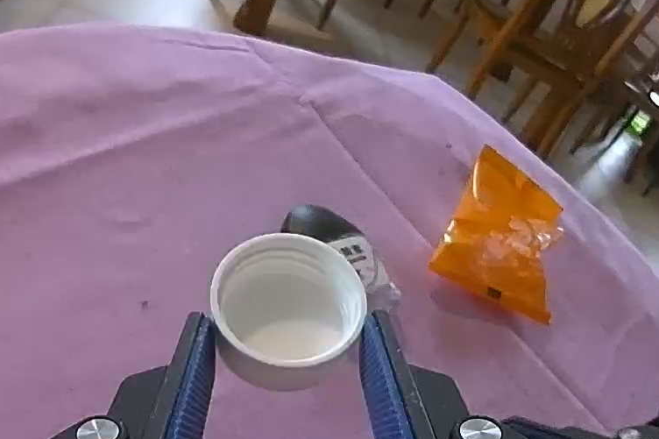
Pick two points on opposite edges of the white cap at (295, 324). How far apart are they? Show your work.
Real size ≈ 3.7 cm
Edges: (264, 234), (314, 380)
Size in pixels = √((314 − 264)² + (380 − 234)²) = 154 px
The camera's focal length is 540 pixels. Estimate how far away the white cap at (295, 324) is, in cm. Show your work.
Distance from the camera = focal length × real size ÷ size in pixels = 540 × 3.7 ÷ 154 = 13.0 cm
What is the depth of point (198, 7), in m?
1.89
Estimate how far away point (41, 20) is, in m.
1.51
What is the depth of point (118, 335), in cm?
16.1
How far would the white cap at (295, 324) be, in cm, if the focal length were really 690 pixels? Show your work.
Distance from the camera = focal length × real size ÷ size in pixels = 690 × 3.7 ÷ 154 = 16.6 cm
